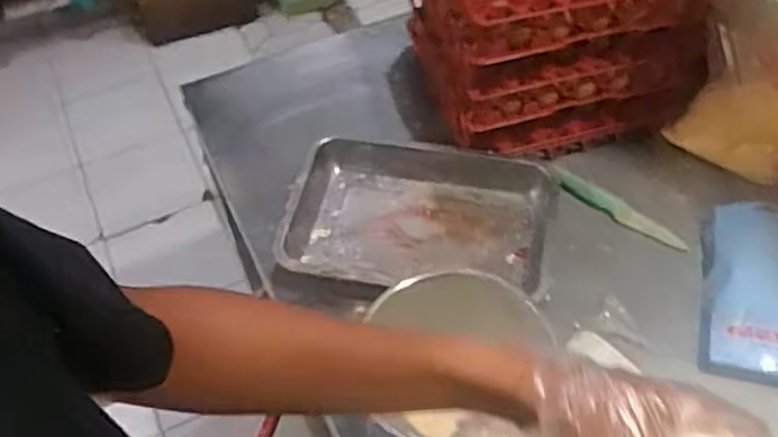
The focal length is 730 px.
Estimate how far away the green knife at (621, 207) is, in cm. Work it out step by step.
Edge pixels: (546, 166), (687, 251)
Physical span across the line of sight: about 20.1 cm
Apparent span = sqrt((687 - 546)^2 + (251 - 166)^2) = 165 px
Depth = focal length * physical span / apparent span = 730 * 20.1 / 165 = 88.9 cm
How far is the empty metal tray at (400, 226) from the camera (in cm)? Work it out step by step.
Edge pixels: (285, 207), (546, 238)
Physical span across the line of sight: about 30.9 cm
Apparent span = sqrt((546 - 285)^2 + (238 - 207)^2) = 263 px
Depth = focal length * physical span / apparent span = 730 * 30.9 / 263 = 85.8 cm
